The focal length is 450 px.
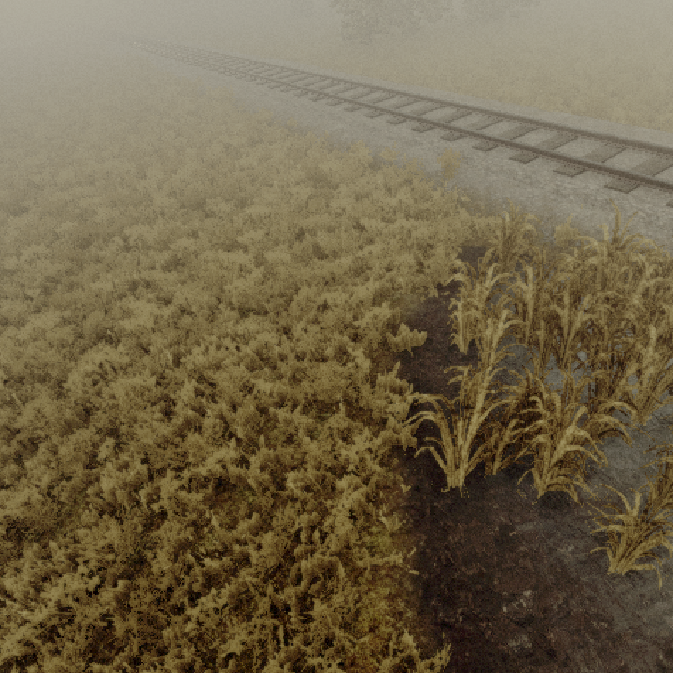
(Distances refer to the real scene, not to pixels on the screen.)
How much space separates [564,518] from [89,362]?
7023 millimetres

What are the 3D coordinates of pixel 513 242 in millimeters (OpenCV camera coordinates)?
(3047, -1618, 7457)

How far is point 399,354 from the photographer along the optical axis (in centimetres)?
726

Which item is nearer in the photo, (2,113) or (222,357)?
(222,357)

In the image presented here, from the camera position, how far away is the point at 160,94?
22.6 m

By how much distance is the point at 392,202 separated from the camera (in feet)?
33.0

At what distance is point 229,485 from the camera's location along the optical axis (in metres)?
6.09

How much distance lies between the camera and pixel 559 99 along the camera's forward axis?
1291 centimetres

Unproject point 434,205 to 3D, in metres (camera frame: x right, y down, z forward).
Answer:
(2.16, -2.88, 9.61)

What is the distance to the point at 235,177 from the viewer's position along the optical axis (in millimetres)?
12562

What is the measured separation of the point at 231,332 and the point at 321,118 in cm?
1089

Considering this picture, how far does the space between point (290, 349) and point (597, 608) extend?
16.9ft

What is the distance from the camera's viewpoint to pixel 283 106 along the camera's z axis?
17.4 meters

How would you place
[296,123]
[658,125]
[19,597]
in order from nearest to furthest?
[19,597]
[658,125]
[296,123]

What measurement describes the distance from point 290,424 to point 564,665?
397 cm

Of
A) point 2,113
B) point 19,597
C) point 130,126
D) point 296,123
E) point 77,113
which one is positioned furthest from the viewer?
point 2,113

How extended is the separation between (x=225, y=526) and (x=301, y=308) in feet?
13.4

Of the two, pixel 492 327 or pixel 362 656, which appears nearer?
pixel 362 656

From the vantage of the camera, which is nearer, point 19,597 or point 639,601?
point 639,601

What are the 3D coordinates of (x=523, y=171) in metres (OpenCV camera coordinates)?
(4.31, -3.79, 9.87)

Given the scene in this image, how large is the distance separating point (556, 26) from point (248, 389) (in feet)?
84.6

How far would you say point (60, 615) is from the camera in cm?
516

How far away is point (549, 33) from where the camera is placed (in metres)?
20.6
